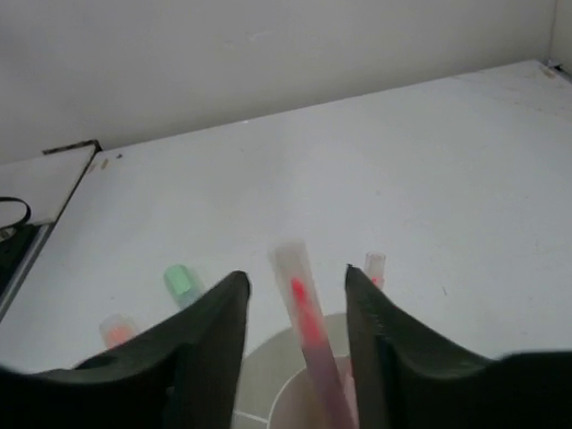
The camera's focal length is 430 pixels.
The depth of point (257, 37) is 62.6 cm.
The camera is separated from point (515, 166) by 44.6 cm.
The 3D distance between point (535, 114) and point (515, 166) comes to 11.8 cm.
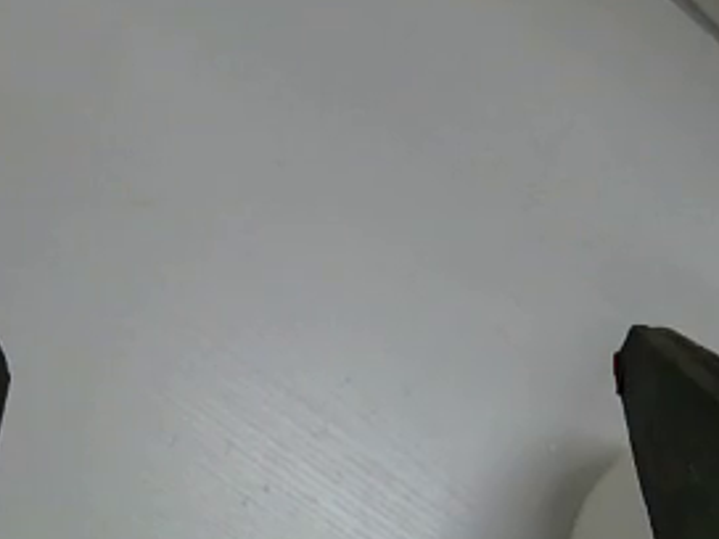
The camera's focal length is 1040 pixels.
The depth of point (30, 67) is 48.3 cm.
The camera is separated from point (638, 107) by 65.5 cm.
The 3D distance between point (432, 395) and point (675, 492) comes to 40.2 cm.
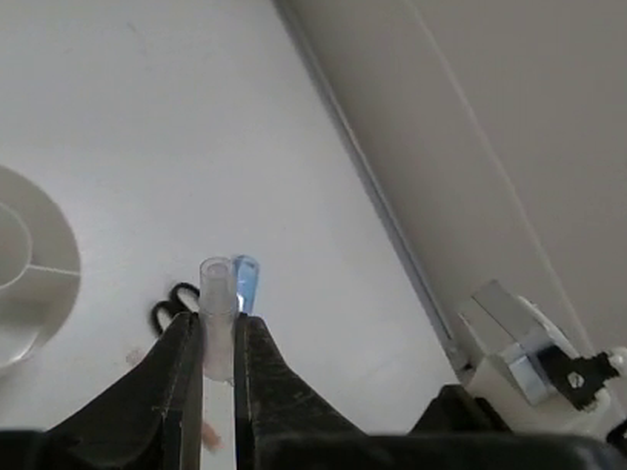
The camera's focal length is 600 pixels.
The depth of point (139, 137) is 60.6 cm.
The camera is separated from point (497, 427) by 27.3 cm.
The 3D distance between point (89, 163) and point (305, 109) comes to 34.4 cm.
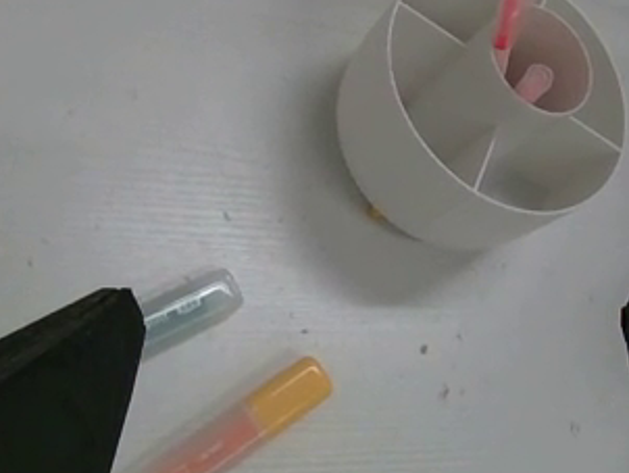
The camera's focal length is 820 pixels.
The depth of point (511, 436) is 45.9 cm.
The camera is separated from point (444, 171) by 38.2 cm.
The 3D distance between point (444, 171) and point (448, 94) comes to 4.9 cm.
